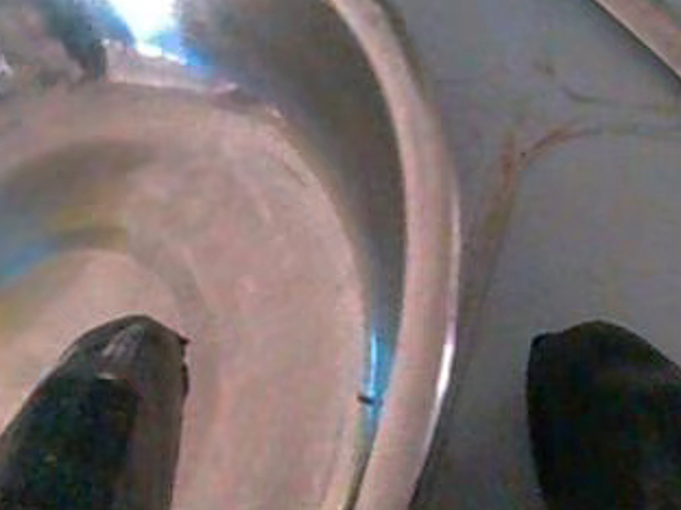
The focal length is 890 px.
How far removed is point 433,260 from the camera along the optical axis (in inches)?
3.28

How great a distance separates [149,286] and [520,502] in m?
0.083

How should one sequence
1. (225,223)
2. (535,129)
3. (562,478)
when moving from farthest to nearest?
(225,223)
(535,129)
(562,478)

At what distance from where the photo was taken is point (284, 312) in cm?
13.4

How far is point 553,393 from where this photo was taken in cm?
9.5

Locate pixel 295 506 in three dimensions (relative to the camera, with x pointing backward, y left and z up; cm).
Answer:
(-11.7, 0.6, -3.4)

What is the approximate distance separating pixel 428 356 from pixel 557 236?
43 mm

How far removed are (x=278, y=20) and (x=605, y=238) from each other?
0.053m

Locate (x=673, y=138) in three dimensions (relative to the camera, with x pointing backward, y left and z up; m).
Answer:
(-0.115, -0.041, 0.014)

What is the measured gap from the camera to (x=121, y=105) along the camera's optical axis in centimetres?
15.8

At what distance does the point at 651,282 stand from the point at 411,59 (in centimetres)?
3.8

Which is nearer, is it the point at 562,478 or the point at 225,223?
the point at 562,478

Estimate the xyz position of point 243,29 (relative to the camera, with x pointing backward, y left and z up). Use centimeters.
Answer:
(-13.4, 1.5, 3.4)

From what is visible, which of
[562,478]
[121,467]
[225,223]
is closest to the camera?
[121,467]

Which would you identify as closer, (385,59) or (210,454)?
(385,59)

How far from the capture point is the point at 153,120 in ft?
0.513

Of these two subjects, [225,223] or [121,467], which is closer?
[121,467]

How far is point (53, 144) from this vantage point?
165mm

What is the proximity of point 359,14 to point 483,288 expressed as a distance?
37 mm

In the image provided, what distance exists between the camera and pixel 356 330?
0.125 metres

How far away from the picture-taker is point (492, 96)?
0.427 ft

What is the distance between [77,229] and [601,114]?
0.099 metres

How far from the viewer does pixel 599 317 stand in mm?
105
